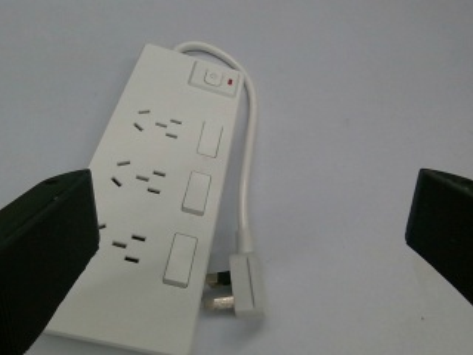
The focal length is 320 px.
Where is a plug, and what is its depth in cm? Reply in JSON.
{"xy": [247, 301], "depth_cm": 17.4}
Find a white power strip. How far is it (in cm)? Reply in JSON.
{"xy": [129, 308], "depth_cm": 16.7}
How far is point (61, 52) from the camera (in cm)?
26.4
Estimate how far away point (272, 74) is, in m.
0.310
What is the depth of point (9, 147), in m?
0.217
